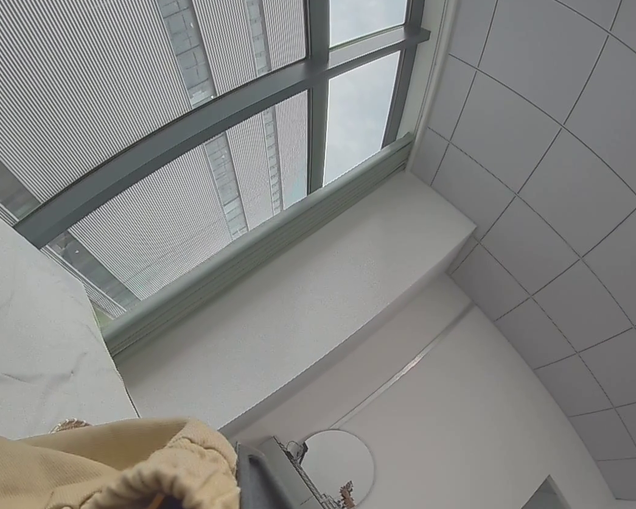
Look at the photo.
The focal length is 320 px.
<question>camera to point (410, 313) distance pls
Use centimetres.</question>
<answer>294.4</answer>
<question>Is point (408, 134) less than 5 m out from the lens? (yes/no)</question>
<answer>yes</answer>
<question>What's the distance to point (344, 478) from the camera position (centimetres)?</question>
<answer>221.5</answer>
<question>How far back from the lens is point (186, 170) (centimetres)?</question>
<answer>140.9</answer>
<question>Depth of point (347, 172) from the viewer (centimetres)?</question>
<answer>239.1</answer>
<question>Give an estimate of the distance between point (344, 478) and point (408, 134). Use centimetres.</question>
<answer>279.2</answer>
